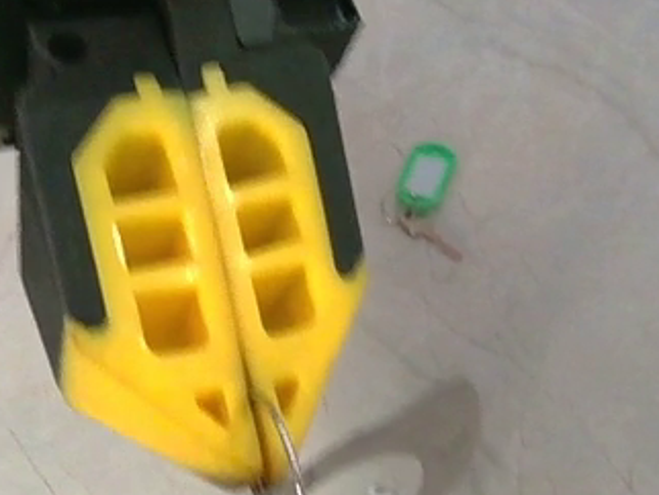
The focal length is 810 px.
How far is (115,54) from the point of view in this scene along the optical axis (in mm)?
127

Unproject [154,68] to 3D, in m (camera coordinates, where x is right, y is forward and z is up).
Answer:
(-0.028, 0.128, 0.029)

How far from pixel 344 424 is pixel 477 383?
0.06 meters

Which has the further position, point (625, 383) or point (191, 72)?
point (625, 383)

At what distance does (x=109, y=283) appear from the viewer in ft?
0.38

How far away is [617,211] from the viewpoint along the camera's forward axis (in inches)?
15.74

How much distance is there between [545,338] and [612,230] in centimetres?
7.3

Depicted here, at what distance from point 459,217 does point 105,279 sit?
29.1 cm

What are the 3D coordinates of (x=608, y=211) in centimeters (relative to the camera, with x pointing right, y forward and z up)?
(12.9, 40.0, 1.6)

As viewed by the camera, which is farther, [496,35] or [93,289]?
[496,35]

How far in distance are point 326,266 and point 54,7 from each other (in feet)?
0.20

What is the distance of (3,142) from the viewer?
14.9 centimetres

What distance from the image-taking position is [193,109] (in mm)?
127

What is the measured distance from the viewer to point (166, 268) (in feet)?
0.40

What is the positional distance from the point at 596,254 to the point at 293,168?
0.28 m

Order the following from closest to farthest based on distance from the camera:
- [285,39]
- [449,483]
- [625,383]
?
[285,39] → [449,483] → [625,383]

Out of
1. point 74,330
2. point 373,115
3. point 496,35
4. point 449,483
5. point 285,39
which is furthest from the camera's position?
point 496,35

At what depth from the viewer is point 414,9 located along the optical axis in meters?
0.49

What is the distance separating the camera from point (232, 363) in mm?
121

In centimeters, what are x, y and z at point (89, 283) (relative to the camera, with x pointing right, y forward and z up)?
(-3.5, 11.4, -0.5)

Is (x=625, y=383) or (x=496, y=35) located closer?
(x=625, y=383)

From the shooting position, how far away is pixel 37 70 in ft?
0.41

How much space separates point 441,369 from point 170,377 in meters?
0.23
